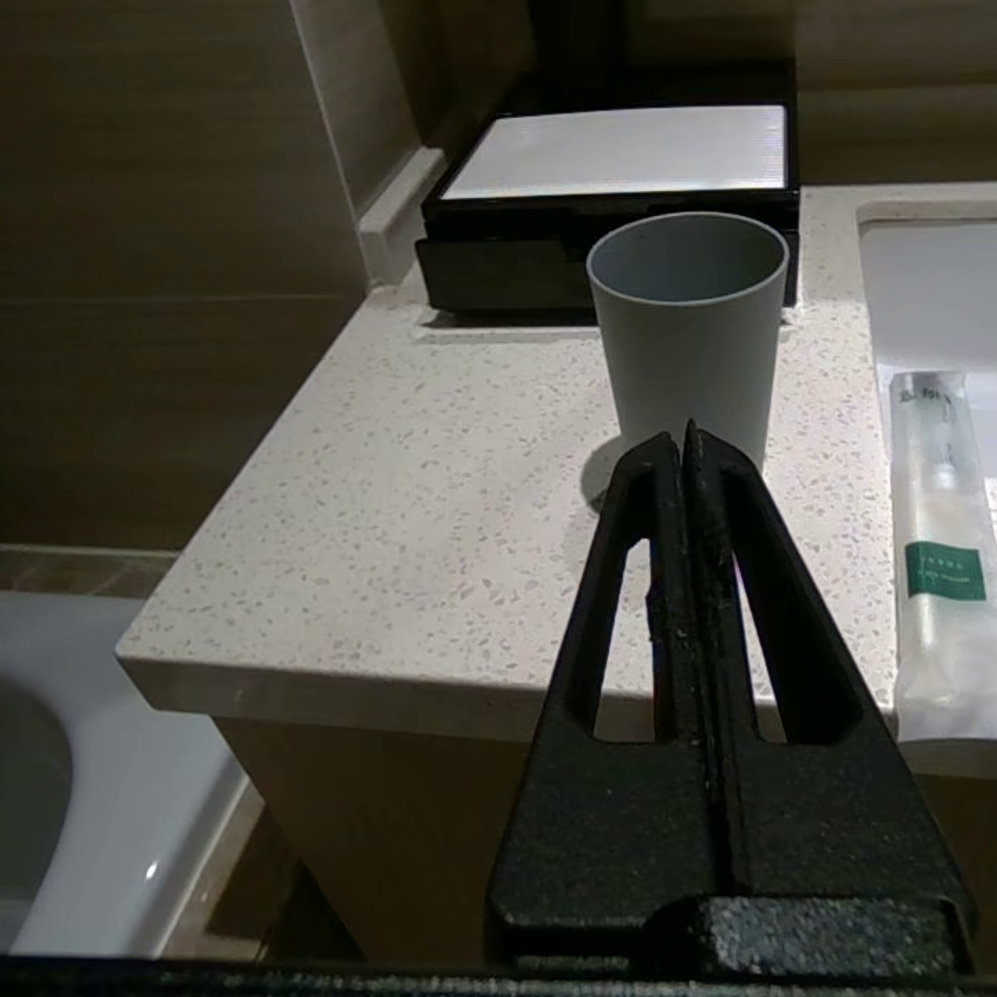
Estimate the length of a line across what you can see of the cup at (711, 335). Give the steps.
Actual size ≈ 7.0 cm
Edge pixels: (596, 319), (777, 344)
Size in the image = √((777 − 596)² + (344 − 319)²) = 183 px
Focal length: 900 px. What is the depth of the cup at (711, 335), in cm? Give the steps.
Distance = focal length × actual size ÷ size in the image = 900 × 7.0 ÷ 183 = 34.4 cm
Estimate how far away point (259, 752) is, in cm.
43.0
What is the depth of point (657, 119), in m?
0.581
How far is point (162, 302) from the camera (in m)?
0.626
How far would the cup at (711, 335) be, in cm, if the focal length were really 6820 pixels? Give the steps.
Distance = focal length × actual size ÷ size in the image = 6820 × 7.0 ÷ 183 = 260.9 cm
